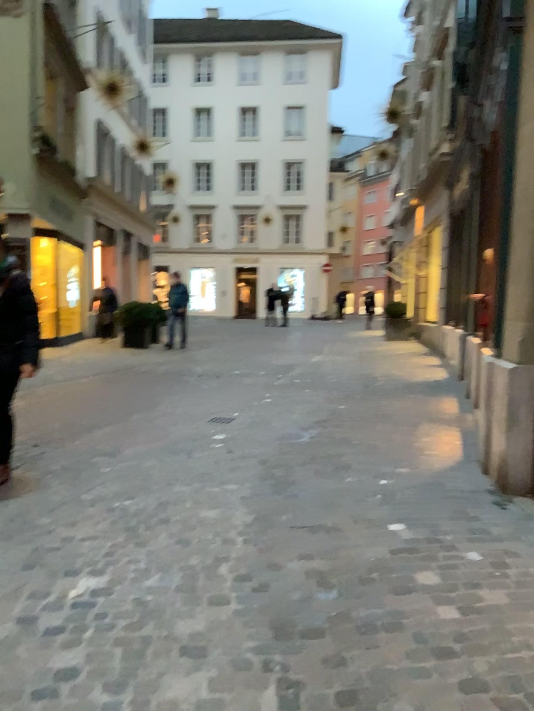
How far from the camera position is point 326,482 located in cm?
440

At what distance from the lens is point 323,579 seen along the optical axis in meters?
2.92

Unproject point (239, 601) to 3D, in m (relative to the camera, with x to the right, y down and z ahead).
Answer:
(-0.11, 0.98, 2.73)

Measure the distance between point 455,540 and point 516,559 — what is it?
0.33m

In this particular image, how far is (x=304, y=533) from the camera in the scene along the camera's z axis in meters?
3.47

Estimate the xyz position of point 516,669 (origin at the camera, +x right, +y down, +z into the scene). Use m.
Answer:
(0.80, 1.00, 2.18)

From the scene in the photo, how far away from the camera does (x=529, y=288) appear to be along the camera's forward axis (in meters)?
3.88

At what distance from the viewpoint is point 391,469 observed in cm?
465

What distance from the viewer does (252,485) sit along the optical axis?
4358 millimetres

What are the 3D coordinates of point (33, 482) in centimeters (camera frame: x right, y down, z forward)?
(-152, 83, 447)

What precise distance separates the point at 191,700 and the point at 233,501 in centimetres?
197

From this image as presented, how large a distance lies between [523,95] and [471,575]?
8.90ft

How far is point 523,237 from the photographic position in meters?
3.94

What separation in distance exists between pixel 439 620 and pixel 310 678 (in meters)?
0.60

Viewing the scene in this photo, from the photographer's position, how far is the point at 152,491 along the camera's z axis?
166 inches

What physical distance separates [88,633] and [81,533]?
108 cm

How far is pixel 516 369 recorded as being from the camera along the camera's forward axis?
4032 millimetres
